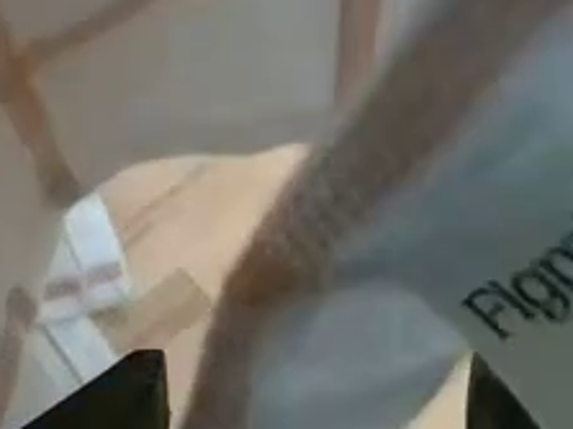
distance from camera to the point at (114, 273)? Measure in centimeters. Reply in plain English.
About 25.2 cm.

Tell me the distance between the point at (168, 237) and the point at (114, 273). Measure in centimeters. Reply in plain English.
About 2.2 cm apart.

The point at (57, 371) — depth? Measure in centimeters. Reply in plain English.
Approximately 23.0 cm.

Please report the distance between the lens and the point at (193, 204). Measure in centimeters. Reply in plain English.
27.5 cm, roughly.

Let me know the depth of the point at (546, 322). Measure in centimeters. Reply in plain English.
I'd estimate 7.1 cm.

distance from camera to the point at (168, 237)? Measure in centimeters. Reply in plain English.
About 26.5 cm.

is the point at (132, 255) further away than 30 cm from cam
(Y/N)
N

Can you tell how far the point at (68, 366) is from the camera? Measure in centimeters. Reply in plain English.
I'd say 23.2 cm.

